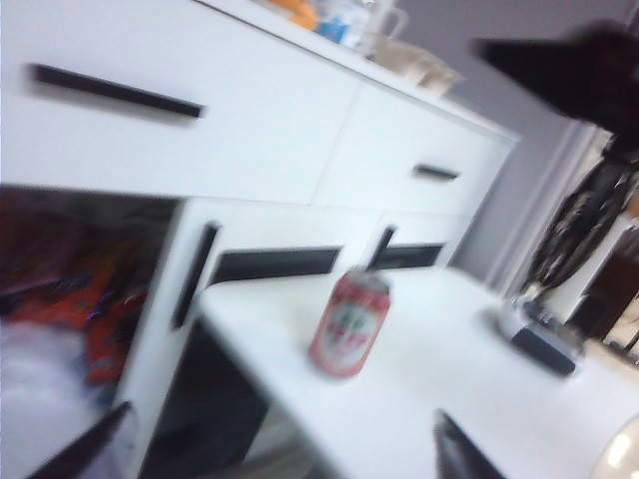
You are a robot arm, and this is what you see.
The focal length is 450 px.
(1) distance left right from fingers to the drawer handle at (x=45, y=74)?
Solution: Should be 20.5 centimetres to the left.
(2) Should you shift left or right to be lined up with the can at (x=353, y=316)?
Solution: The answer is right.
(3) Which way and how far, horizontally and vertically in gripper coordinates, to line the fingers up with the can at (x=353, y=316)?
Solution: The gripper should go 3.3 centimetres to the right and 21.7 centimetres down.
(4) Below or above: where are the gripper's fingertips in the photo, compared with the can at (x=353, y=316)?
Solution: In the photo, the gripper's fingertips are below the can at (x=353, y=316).
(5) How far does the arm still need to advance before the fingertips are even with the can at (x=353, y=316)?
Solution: Close to 30.8 centimetres.
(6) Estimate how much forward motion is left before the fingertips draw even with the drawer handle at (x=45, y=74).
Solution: Roughly 29.2 centimetres.
